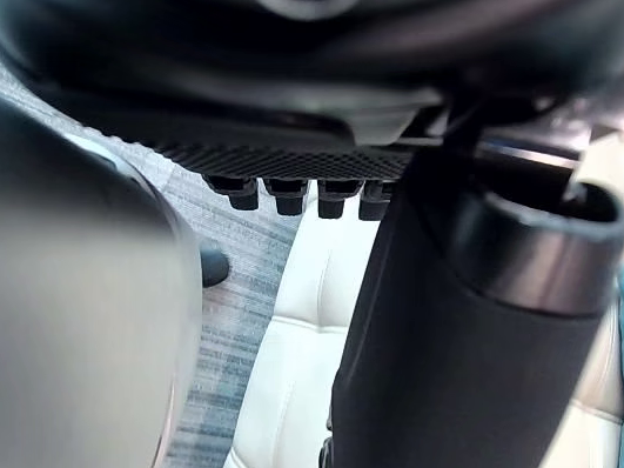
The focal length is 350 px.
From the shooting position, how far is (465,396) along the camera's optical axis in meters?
0.048

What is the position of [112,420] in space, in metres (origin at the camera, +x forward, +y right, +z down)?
(0.112, -0.065, 0.061)

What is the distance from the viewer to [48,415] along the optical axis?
0.092m

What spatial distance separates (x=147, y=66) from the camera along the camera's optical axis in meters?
0.046

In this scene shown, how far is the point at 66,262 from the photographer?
0.100m

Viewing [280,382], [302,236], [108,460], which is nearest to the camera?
[108,460]

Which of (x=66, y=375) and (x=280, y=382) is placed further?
(x=280, y=382)

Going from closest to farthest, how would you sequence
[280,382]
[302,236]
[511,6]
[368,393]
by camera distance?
[511,6], [368,393], [280,382], [302,236]

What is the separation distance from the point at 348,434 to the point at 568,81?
6.6cm

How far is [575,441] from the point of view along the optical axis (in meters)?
0.369

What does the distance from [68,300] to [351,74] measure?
100mm

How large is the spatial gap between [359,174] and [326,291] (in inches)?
14.53

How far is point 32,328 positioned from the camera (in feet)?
0.293

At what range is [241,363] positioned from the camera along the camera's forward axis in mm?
582

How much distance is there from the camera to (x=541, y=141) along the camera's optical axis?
47 millimetres

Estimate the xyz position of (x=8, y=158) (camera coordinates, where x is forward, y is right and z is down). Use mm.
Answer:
(91, -77, -19)

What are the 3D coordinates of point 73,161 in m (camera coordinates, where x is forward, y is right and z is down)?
(0.111, -0.073, -0.022)

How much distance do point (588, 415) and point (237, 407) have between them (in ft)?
1.610

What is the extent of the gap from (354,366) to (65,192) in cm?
9.7

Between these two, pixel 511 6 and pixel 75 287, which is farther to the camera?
pixel 75 287

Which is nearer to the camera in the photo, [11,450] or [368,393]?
[368,393]

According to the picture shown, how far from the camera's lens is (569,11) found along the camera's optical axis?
0.118 feet

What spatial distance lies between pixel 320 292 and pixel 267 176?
1.217 feet
